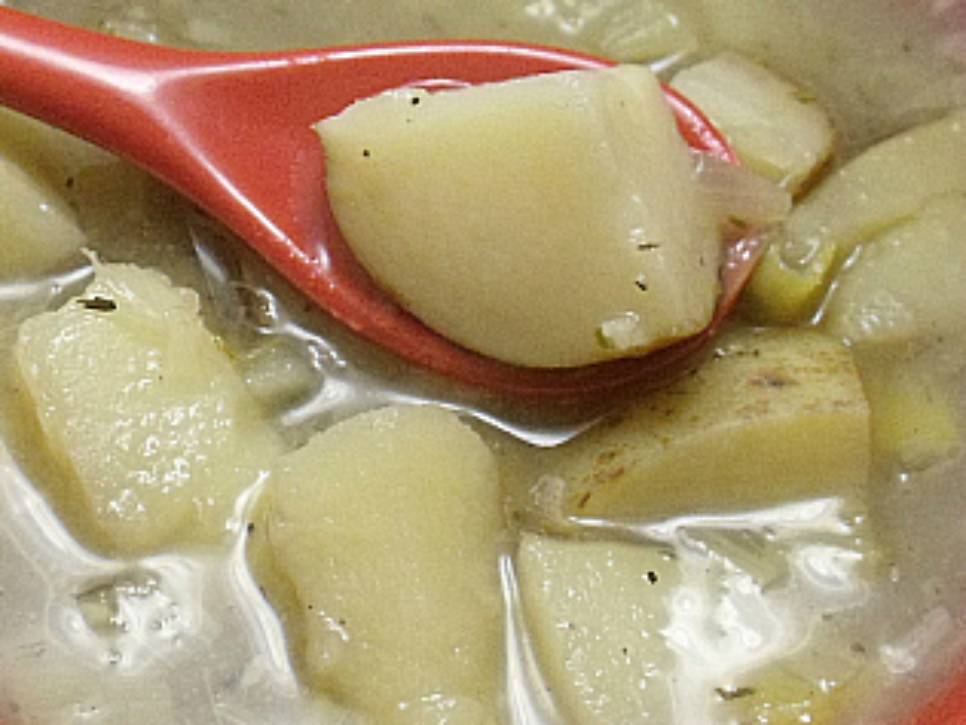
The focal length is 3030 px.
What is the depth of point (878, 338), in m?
0.292
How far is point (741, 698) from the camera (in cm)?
27.1
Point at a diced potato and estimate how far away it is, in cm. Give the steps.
Pixel: (530, 212)
Edges: (328, 163), (719, 258)
Size in pixels = √((719 - 328)² + (258 - 163)²) = 402 px
Real size ≈ 3.7 cm
Distance from the camera = focal length × real size / size in pixels = 3030 × 3.7 / 402 = 27.9 cm
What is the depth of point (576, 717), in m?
0.270
